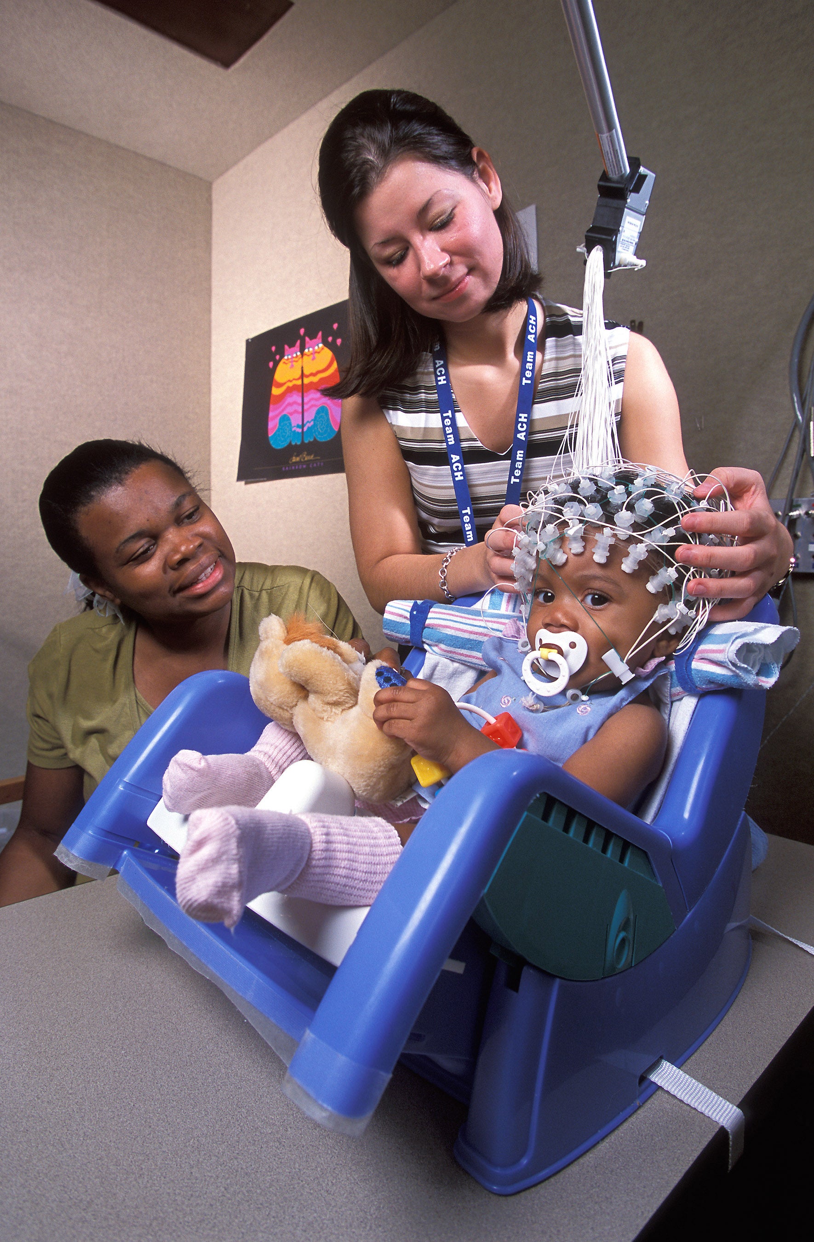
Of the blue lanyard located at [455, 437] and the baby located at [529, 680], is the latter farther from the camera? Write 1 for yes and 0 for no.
0

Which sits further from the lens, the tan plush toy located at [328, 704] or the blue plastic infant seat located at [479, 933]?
The tan plush toy

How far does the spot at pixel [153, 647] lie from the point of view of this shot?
~127.5 cm

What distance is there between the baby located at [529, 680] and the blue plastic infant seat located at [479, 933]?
~30.3 cm

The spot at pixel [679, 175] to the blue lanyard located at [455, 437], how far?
~68.3 cm

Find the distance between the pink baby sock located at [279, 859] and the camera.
~58.5 cm

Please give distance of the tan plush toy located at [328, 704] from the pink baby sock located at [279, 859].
~22.6 cm

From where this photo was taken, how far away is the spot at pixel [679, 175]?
~139.9 cm

